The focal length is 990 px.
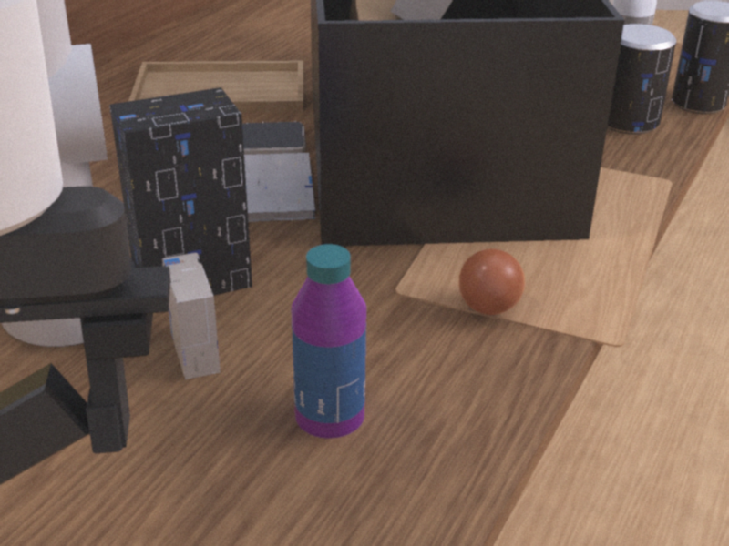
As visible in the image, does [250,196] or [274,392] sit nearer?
[274,392]

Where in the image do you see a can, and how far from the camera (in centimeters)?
(703, 60), 117.6 centimeters

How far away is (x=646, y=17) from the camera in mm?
1242

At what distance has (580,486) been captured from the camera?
1.609m

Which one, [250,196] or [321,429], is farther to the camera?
[250,196]

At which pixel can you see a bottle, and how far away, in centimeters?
(329, 346), 68.5 centimeters

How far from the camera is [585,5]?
935 millimetres

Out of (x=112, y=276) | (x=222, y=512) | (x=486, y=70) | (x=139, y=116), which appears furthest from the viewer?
(x=486, y=70)

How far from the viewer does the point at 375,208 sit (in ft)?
3.050

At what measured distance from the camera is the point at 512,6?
1.216 metres

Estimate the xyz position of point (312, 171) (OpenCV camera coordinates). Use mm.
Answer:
(-57, -110, 1080)

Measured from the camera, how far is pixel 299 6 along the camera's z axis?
152.4 cm

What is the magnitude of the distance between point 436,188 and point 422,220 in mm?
36

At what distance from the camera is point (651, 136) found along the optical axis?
1.163 metres

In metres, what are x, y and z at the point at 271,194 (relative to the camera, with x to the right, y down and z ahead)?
(-0.096, -0.081, 1.016)

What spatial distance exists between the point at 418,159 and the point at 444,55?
0.101m

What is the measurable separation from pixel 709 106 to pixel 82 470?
34.13 inches

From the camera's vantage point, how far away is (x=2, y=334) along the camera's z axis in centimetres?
83.3

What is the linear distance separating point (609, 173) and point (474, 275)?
32.4cm

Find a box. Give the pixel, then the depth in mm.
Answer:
(186, 183), 813 mm
